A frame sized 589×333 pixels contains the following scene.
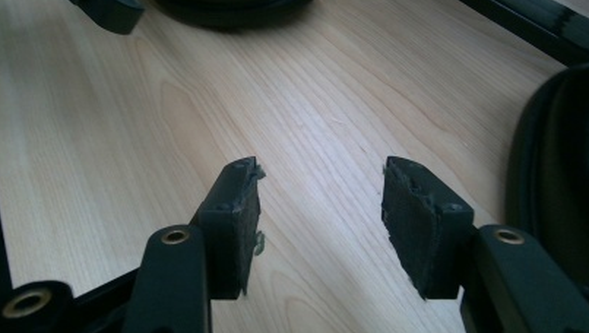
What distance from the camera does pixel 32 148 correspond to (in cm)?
21.8

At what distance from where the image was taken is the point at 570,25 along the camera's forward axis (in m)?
0.20

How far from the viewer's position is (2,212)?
200 mm

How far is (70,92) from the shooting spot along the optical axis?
0.779 feet

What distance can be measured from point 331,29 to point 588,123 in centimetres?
16.5

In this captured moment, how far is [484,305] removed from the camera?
0.217 feet

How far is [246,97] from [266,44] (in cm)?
5.0

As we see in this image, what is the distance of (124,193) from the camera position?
195 mm

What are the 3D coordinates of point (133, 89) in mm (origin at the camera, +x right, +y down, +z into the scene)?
(-118, -56, 232)

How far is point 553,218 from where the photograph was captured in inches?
5.34

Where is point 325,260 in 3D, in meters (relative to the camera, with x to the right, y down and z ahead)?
(0.016, 0.049, 0.165)

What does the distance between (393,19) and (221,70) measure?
13.4 cm

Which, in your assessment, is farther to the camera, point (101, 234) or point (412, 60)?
point (412, 60)

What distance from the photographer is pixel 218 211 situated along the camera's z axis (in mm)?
70

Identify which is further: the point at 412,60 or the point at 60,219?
the point at 412,60

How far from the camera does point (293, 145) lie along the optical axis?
0.20m

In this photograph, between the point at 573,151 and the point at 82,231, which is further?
the point at 82,231

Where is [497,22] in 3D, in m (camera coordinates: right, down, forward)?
(0.144, -0.102, 0.223)

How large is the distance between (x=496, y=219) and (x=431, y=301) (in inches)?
2.19

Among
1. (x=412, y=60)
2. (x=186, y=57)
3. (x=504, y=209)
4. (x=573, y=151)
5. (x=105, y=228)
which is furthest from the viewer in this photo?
(x=186, y=57)

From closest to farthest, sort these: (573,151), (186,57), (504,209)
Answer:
(573,151)
(504,209)
(186,57)

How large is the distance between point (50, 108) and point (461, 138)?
0.28 metres

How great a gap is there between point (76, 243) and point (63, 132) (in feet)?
0.28
